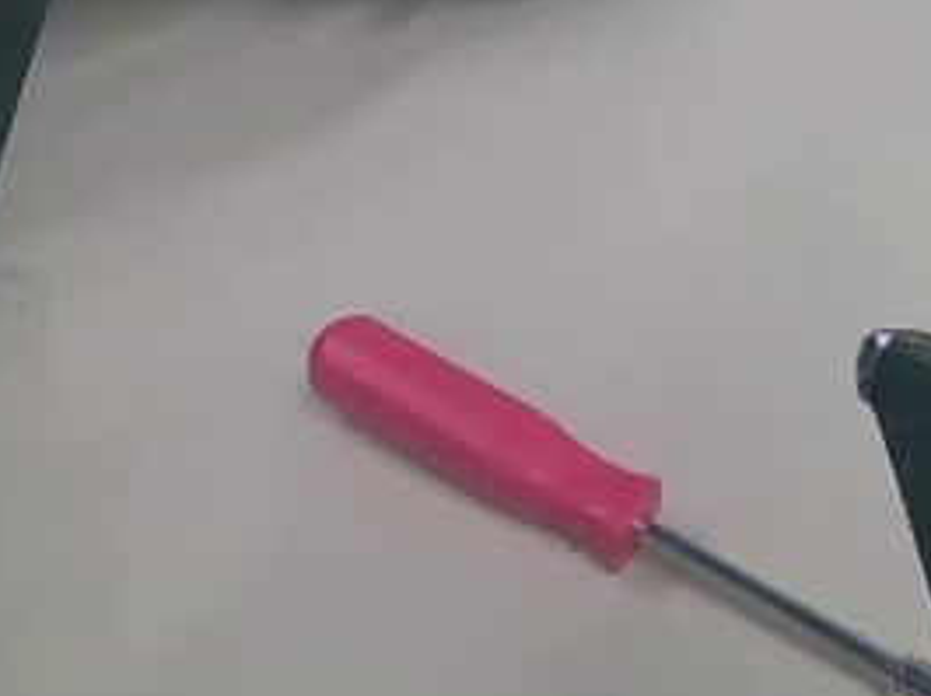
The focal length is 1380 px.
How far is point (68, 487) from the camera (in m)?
0.32
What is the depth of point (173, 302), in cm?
36.1
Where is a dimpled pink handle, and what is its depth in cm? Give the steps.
Location: (393, 386)
Edge pixels: (317, 344), (642, 529)
Size in the image = sqrt((642 - 317)^2 + (529 - 344)^2) = 374 px
Physical size ≈ 8.3 cm
Depth = focal length * physical size / size in the image = 1380 * 8.3 / 374 = 30.6 cm
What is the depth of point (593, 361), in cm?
32.2
